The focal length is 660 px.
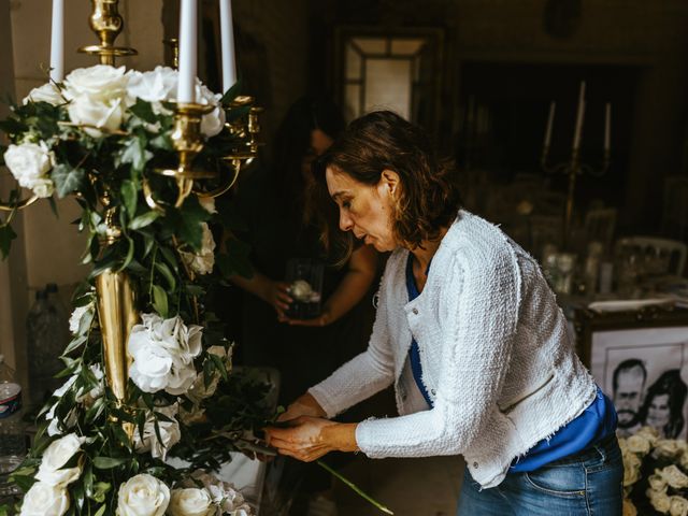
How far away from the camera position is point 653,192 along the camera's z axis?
785 centimetres

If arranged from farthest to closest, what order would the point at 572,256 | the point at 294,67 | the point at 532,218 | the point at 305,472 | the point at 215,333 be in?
1. the point at 294,67
2. the point at 532,218
3. the point at 572,256
4. the point at 305,472
5. the point at 215,333

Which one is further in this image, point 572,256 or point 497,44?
point 497,44

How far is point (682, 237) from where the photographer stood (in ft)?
23.0

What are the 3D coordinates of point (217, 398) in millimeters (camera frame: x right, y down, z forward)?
(-223, 248, 1173)

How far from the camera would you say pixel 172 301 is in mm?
901

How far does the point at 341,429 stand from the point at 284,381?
3.55 feet

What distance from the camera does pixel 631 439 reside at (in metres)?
1.87

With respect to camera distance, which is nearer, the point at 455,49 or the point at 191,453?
the point at 191,453

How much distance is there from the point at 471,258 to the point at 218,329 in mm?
432

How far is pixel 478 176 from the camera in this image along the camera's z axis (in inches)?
251

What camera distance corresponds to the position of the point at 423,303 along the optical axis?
1269mm

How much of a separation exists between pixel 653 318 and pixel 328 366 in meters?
1.49

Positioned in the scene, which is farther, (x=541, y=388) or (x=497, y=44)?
(x=497, y=44)

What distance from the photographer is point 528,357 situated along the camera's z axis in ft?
3.99

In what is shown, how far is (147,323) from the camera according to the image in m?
0.87

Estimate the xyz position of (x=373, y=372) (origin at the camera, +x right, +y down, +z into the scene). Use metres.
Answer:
(0.07, 0.26, 1.50)

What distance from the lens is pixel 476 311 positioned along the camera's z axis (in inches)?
42.8

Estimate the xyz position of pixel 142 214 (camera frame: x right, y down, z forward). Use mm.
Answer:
(-237, -51, 782)

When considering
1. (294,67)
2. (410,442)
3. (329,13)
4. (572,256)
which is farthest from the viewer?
(329,13)

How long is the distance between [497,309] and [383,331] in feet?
1.44

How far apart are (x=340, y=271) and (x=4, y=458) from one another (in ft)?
4.13

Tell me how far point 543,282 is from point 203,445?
0.67 metres
